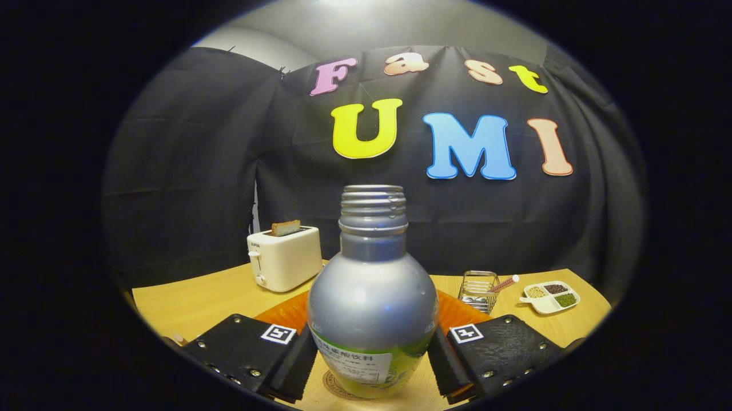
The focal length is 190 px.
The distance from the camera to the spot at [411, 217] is 24.9 inches.
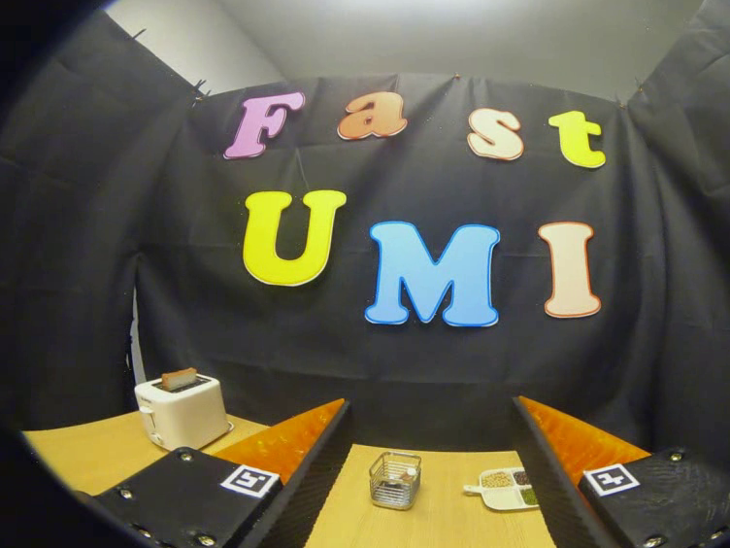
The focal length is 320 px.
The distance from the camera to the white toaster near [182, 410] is 20.3 inches.
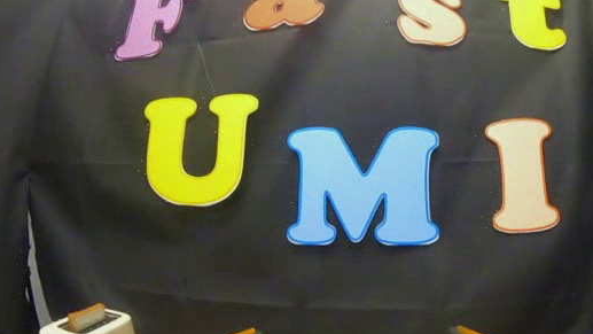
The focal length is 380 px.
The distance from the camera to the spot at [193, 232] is 34.6 inches.
